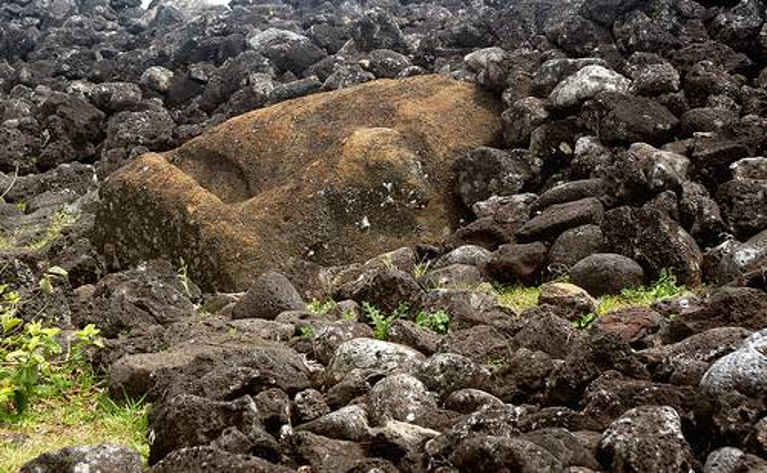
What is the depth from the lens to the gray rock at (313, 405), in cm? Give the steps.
Edges: (292, 411), (324, 397)
True size parallel to the image plane ~ 19.8 cm
Size in pixels = sqrt((324 - 292)**2 + (411 - 397)**2) = 35 px
Focal length ~ 960 px
Distance from the camera = focal length * true size / size in pixels = 960 * 19.8 / 35 = 543.1 cm
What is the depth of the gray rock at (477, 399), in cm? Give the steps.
Edges: (444, 407), (494, 395)
True size parallel to the image plane ~ 27.5 cm
Size in pixels = sqrt((494 - 444)**2 + (407 - 395)**2) = 51 px
Distance from the camera = focal length * true size / size in pixels = 960 * 27.5 / 51 = 517.6 cm
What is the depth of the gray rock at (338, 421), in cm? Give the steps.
Edges: (298, 429), (364, 408)
True size parallel to the image plane ~ 35.9 cm
Size in pixels = sqrt((364 - 298)**2 + (429 - 408)**2) = 69 px
Distance from the camera = focal length * true size / size in pixels = 960 * 35.9 / 69 = 499.5 cm
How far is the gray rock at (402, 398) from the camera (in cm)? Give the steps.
Edges: (368, 399), (437, 400)
True size parallel to the image plane ~ 37.5 cm
Size in pixels = sqrt((437 - 368)**2 + (400 - 399)**2) = 69 px
Distance from the camera = focal length * true size / size in pixels = 960 * 37.5 / 69 = 521.7 cm
